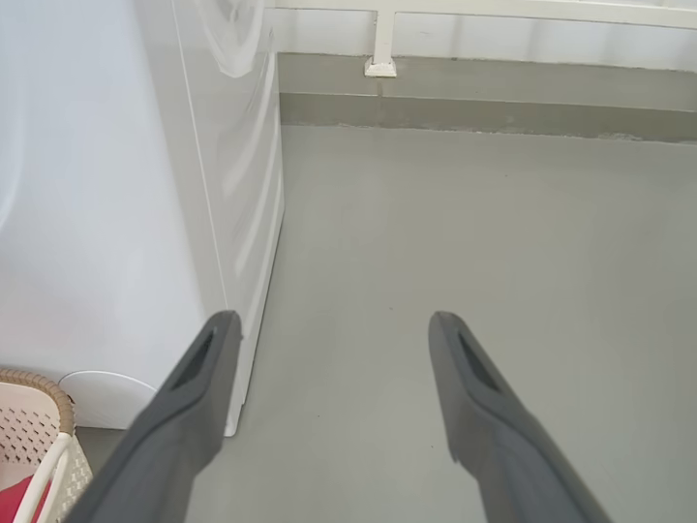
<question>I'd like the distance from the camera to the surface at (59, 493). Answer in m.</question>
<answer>0.329 m</answer>
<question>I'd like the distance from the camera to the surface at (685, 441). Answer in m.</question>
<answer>0.533 m</answer>
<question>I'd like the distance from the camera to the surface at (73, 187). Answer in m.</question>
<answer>0.277 m</answer>
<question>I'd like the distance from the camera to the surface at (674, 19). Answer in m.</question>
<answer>1.054 m</answer>
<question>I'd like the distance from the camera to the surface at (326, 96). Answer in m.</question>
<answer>1.039 m</answer>
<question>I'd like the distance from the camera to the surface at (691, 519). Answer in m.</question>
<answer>0.467 m</answer>
